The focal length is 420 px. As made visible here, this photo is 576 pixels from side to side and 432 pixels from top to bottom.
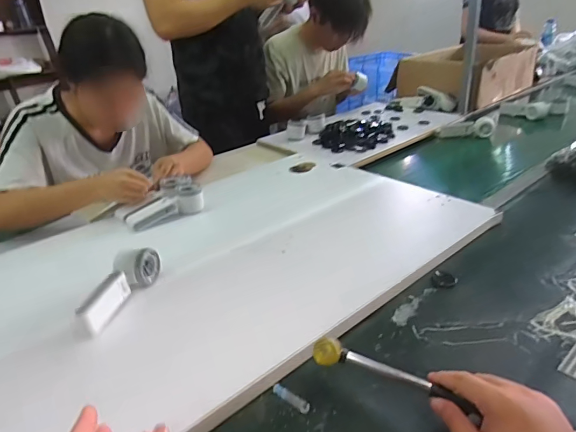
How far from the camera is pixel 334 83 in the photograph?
149.3 cm

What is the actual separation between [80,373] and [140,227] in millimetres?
311

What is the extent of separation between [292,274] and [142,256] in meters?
0.248

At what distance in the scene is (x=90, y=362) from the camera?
2.054 ft

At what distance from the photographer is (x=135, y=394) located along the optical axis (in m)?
0.648

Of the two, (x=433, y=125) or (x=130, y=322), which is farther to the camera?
(x=433, y=125)

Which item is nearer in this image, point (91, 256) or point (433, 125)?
point (91, 256)

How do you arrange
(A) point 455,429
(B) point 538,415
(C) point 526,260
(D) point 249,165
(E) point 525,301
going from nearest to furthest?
1. (B) point 538,415
2. (A) point 455,429
3. (E) point 525,301
4. (C) point 526,260
5. (D) point 249,165

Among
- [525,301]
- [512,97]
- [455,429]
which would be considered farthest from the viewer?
[512,97]

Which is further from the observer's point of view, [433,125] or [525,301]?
[433,125]

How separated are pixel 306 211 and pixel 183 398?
445 mm

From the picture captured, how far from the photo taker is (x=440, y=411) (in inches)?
17.27

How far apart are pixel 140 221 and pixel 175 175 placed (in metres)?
0.168

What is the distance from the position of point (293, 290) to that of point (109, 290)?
294 millimetres

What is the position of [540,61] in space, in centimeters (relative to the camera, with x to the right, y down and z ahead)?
(100.2, -61.2, 167.5)

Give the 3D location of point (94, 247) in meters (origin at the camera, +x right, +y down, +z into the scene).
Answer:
(-0.359, 0.058, 0.787)

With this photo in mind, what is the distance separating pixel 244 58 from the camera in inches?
52.95

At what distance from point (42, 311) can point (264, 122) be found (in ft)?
3.265

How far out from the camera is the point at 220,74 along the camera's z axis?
1320 millimetres

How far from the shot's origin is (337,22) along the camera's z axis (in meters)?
1.459

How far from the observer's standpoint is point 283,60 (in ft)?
5.137

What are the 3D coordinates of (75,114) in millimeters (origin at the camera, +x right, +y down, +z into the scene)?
(-501, -239, 999)

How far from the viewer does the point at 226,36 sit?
4.207ft
